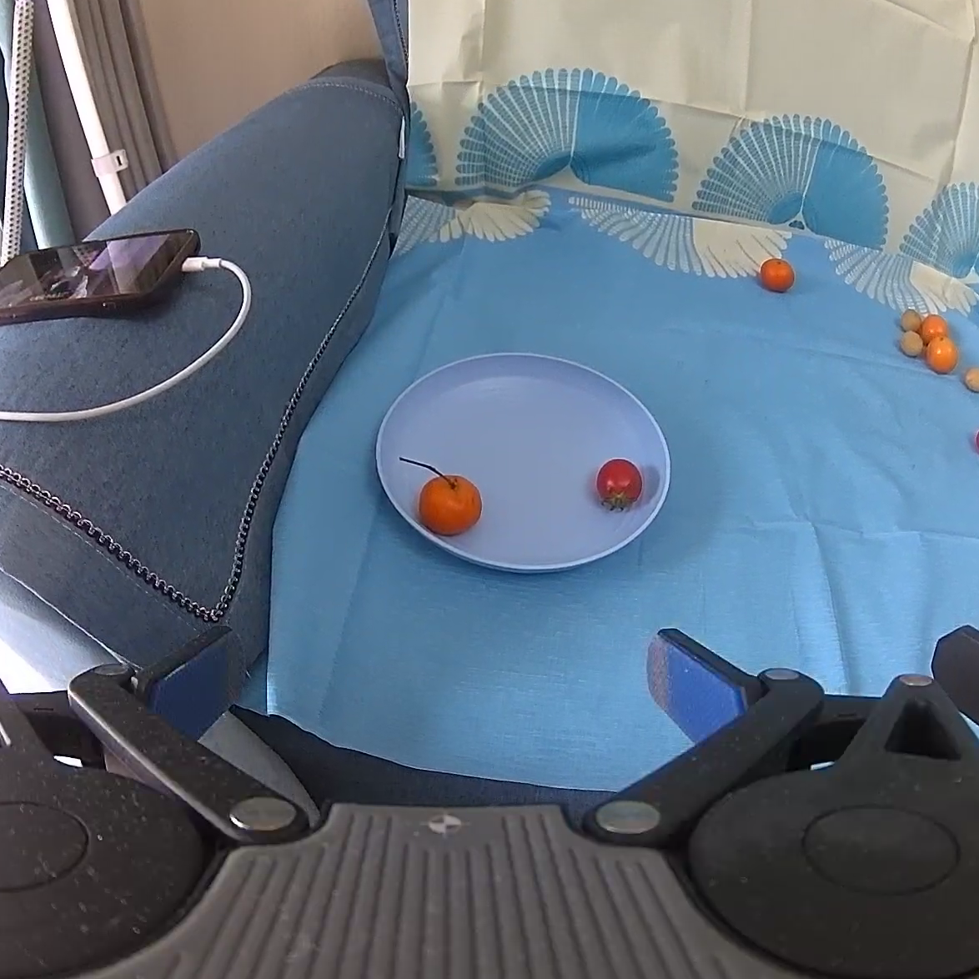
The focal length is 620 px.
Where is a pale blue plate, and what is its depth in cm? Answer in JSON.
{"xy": [516, 393], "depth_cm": 47.1}
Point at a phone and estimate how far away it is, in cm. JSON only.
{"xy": [82, 278], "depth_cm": 31.2}
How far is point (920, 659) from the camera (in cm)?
31.5
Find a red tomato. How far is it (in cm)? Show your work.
Pixel: (618, 480)
Opposite edges: (619, 459), (619, 510)
Size in the image = 510 - 459 = 51 px
Real size ≈ 3.4 cm
Distance from the camera = focal length * real size / size in the image = 620 * 3.4 / 51 = 41.3 cm
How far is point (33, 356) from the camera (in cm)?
27.8
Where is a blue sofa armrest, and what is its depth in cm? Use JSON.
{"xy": [175, 444], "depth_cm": 30.0}
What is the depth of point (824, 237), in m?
0.64
